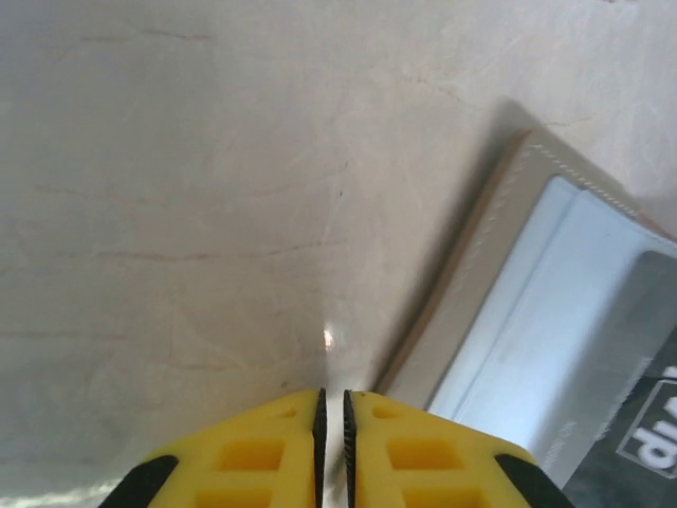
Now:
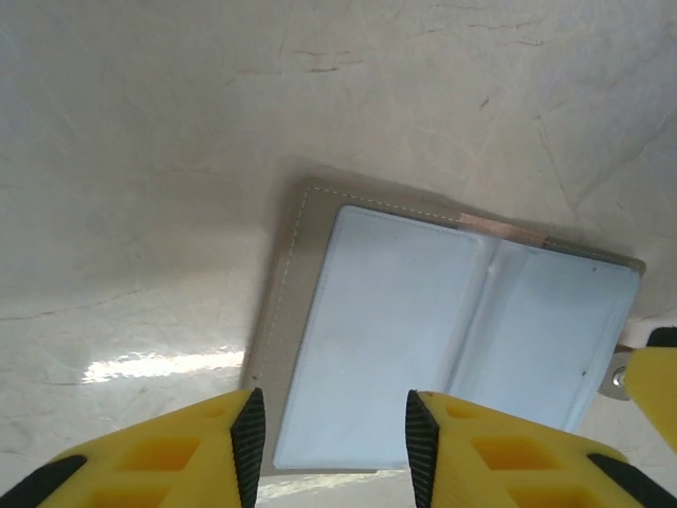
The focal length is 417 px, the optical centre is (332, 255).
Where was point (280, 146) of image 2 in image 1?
[527, 85]
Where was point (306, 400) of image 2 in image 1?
[467, 409]
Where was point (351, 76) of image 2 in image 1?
[614, 18]
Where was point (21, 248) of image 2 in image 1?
[196, 146]
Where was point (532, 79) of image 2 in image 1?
out of view
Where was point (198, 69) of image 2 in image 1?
out of view
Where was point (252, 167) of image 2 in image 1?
[493, 103]
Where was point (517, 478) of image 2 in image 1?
on the gripper
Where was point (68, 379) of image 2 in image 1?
[197, 361]
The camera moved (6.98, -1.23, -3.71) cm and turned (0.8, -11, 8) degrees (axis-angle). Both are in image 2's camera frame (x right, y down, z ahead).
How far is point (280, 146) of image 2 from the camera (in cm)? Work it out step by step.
Match in image 1: (527, 85)
Lens distortion: small
With the camera's turn undone = (527, 85) rotated by (-0.8, 11, -8) degrees = (604, 39)
Parallax in x = 604 - 280 = 324 px
Pixels from centre = 604 - 332 = 272 px
Depth = (focal length · move right - pixels from centre · move ahead) / parallax = (417 · 6.98 - 272 · (-3.71)) / 324 = (2910.66 - (-1009.12)) / 324 = 3919.78 / 324 = 12.1 cm
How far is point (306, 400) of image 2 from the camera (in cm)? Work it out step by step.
Match in image 1: (467, 409)
Lens distortion: small
With the camera's turn undone = (467, 409) rotated by (-0.8, 11, -8) degrees = (587, 402)
Parallax in x = 587 - 306 = 281 px
Pixels from centre = 587 - 332 = 255 px
Depth = (focal length · move right - pixels from centre · move ahead) / parallax = (417 · 6.98 - 255 · (-3.71)) / 281 = (2910.66 - (-946.05)) / 281 = 3856.71 / 281 = 13.7 cm
